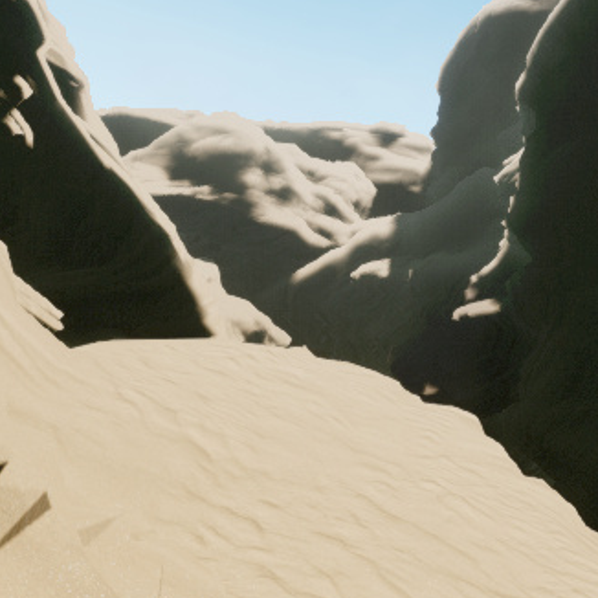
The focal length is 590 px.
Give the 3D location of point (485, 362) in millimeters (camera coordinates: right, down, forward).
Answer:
(13179, 4254, 43008)

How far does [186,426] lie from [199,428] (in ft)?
0.61

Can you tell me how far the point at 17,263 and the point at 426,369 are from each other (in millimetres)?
34425

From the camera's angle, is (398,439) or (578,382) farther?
(578,382)

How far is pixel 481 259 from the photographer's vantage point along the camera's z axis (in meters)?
50.6

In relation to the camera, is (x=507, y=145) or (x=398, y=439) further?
(x=507, y=145)

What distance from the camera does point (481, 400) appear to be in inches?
1565

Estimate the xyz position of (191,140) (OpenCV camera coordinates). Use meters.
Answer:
(-13.36, -19.89, 70.63)

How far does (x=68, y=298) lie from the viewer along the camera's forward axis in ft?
68.2

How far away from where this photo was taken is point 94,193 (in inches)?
684

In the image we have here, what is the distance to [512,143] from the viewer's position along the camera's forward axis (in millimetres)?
62173

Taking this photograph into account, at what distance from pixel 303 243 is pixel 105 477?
70556 mm

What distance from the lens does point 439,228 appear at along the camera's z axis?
62.2 meters

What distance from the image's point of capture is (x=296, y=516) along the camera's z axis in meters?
7.14

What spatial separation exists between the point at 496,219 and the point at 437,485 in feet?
165

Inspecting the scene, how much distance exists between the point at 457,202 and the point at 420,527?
59451mm

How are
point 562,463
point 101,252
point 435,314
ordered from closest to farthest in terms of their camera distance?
point 101,252, point 562,463, point 435,314

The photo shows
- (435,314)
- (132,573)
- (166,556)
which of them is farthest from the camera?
(435,314)

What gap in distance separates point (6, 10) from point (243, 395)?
10481 millimetres

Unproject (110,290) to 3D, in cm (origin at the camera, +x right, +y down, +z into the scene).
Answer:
(-675, -38, 2081)

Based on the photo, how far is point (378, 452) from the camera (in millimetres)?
9803

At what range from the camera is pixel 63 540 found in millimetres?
2798

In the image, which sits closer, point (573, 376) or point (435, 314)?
point (573, 376)
